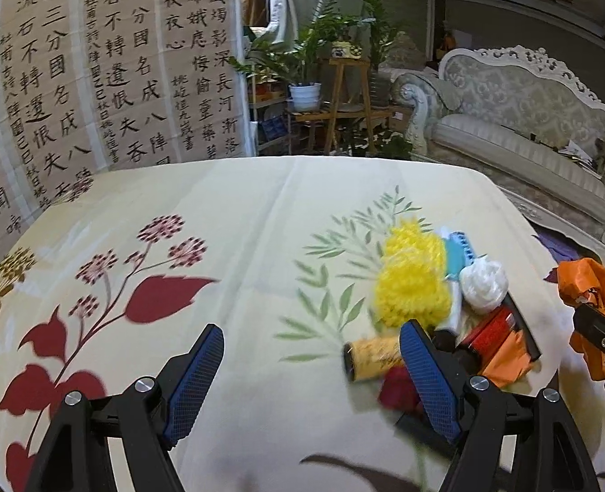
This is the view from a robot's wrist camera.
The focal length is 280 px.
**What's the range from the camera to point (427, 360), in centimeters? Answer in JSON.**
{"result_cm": 8.3}

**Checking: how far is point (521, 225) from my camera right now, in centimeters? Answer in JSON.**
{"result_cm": 26.9}

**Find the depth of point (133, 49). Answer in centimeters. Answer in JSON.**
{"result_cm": 62.0}

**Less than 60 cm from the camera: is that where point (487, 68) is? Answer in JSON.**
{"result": false}

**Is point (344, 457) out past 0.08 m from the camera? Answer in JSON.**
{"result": true}

